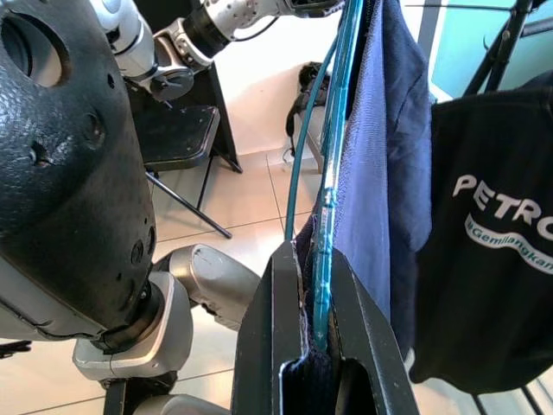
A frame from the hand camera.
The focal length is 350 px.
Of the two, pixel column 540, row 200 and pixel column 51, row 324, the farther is pixel column 540, row 200.
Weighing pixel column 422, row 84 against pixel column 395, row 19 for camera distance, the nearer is pixel column 395, row 19.
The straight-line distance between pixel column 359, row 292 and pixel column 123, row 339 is 334 millimetres.
